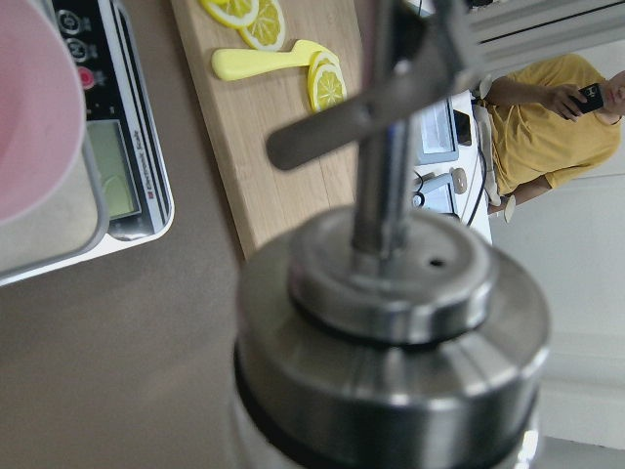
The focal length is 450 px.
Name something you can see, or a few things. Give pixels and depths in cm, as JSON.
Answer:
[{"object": "pourer cap", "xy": [391, 322], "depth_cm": 12.1}, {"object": "cup", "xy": [30, 108], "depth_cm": 20.8}]

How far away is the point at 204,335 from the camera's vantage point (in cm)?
32.7

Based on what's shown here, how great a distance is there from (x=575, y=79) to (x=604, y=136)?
0.259 metres

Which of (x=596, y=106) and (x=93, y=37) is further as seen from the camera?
(x=596, y=106)

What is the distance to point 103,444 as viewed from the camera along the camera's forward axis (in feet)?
0.867

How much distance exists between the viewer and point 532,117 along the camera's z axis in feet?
5.554

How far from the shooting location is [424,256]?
0.139 m

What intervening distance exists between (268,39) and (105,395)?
0.285 meters

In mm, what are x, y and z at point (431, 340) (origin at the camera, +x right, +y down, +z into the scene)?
(32, 29, 122)

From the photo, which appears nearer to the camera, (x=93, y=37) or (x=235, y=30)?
(x=93, y=37)

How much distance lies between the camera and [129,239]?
0.262 meters

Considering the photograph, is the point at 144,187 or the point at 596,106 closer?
the point at 144,187

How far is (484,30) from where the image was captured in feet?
1.511

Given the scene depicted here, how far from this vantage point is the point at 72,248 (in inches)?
8.73

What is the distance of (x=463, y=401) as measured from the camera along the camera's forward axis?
0.370 feet

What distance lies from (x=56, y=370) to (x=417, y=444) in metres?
0.214

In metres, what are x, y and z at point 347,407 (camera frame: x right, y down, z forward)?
(0.008, 0.044, 0.114)

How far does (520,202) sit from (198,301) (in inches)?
76.25
